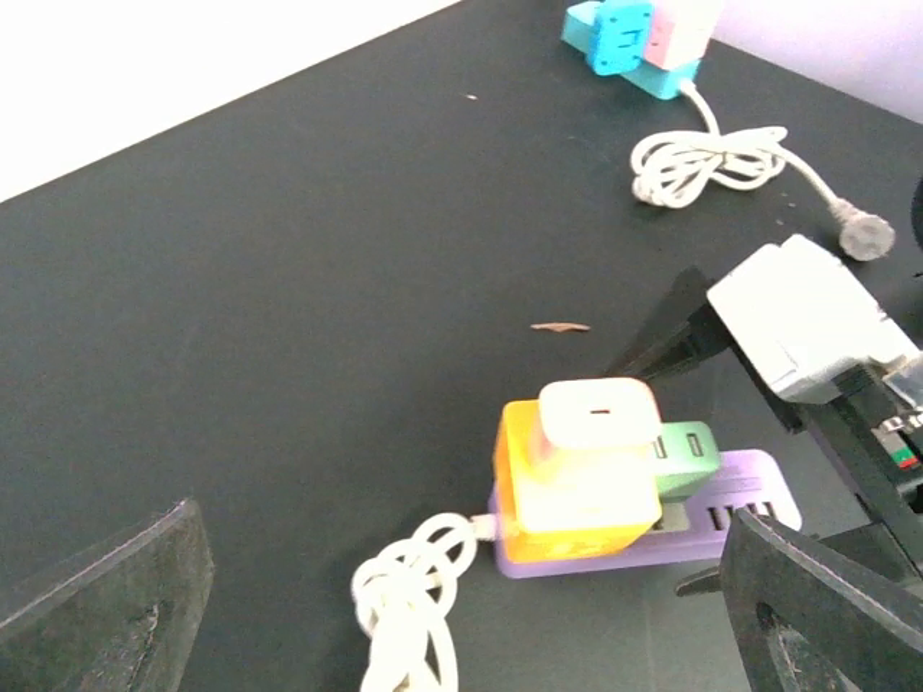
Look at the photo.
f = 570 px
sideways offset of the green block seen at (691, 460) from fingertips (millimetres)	102 to the right
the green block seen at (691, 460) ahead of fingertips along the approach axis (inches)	6
